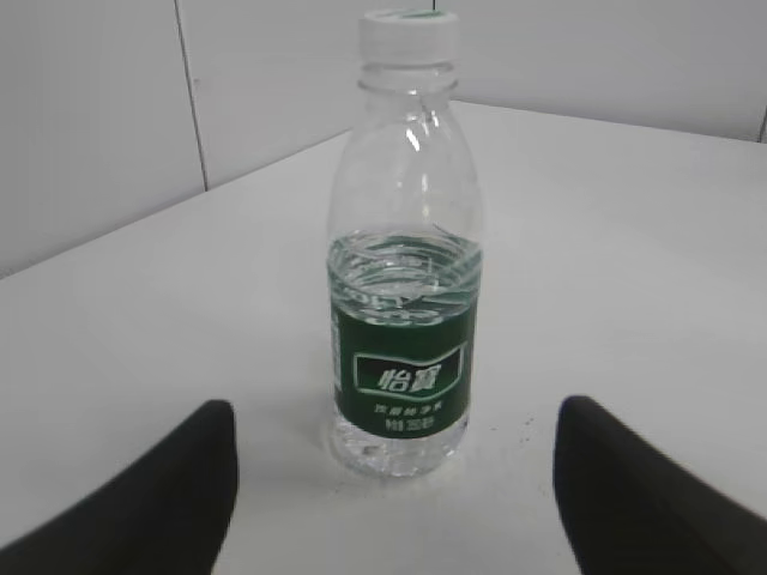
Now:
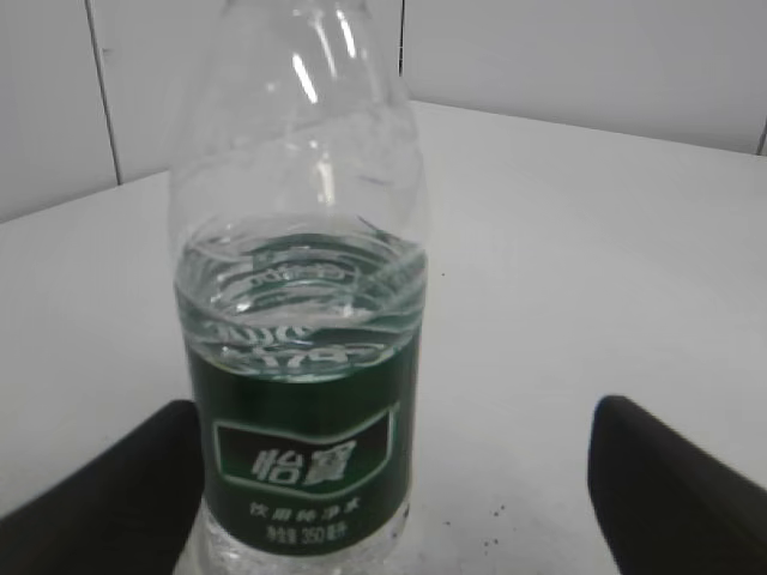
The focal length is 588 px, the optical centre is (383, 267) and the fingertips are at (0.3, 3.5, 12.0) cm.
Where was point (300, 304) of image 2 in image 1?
[404, 281]
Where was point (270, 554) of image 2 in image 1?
[386, 438]
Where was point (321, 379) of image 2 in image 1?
[422, 325]
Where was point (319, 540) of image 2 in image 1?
[417, 428]
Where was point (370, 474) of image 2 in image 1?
[449, 386]
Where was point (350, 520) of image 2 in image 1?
[436, 416]
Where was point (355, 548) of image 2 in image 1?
[438, 435]
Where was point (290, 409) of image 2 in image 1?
[402, 344]
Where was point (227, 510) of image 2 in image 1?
[357, 411]
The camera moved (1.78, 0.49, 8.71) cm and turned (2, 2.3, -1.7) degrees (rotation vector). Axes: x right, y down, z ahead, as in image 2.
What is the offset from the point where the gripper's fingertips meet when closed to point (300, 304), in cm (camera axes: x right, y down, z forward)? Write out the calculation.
Match in image 1: (404, 281)
Lens distortion: small
Without the rotation = (404, 281) rotated by (-2, -2.3, 1.7) degrees = (380, 302)
Parallax in x = 380 − 300 = 80 px
Pixels from centre = 380 − 383 = -3 px
Depth = (focal length × move right − pixels from centre × move ahead) / parallax = (588 × 1.78 − (-3) × 8.71) / 80 = (1046.64 − (-26.13)) / 80 = 1072.77 / 80 = 13.4 cm
Right of the camera = (x − centre x) × depth / focal length = (300 − 383) × 13.4 / 588 = -1.9 cm
Down from the camera = (y − centre y) × depth / focal length = (304 − 267) × 13.4 / 588 = 0.8 cm
Offset = (right, down, depth) − fingertips = (-1.9, 0.8, 13.4) − (0.3, 3.5, 12.0) = (-2.2, -2.7, 1.4) cm
Between the fingers? no
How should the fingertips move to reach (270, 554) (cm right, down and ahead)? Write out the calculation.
Match in image 1: (386, 438)
Lens distortion: small
Without the rotation = (386, 438) rotated by (-2, -2.3, 1.7) degrees = (357, 460)
Parallax in y = 460 − 554 = -94 px
Pixels from centre = 460 − 267 = 193 px
Depth = (focal length × move down − pixels from centre × move ahead) / parallax = (588 × 0.49 − 193 × 8.71) / (-94) = (288.12 − 1681.03) / (-94) = -1392.91 / (-94) = 14.8 cm
Right of the camera = (x − centre x) × depth / focal length = (270 − 383) × 14.8 / 588 = -2.8 cm
Down from the camera = (y − centre y) × depth / focal length = (554 − 267) × 14.8 / 588 = 7.2 cm
Offset = (right, down, depth) − fingertips = (-2.8, 7.2, 14.8) − (0.3, 3.5, 12.0) = (-3.1, 3.7, 2.8) cm
Between the fingers? no
